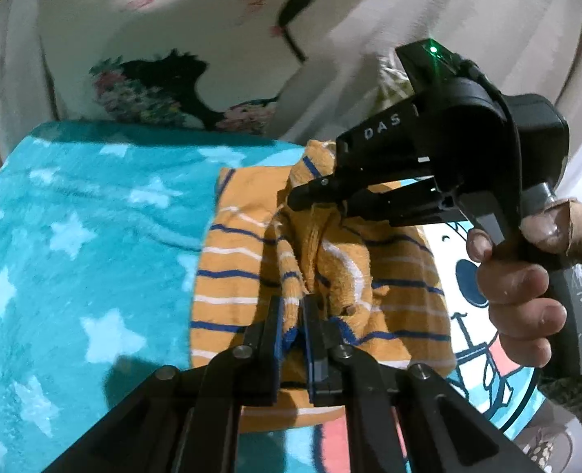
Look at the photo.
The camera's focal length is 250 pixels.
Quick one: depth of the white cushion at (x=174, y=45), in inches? ~6.5 inches.
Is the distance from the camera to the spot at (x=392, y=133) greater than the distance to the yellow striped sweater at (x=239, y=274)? Nope.
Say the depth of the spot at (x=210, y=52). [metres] ~0.184 metres.
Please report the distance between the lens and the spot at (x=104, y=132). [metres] ~0.247 metres.
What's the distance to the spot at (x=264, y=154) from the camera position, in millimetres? ~318 millimetres.
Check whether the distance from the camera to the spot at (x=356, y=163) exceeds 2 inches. Yep.
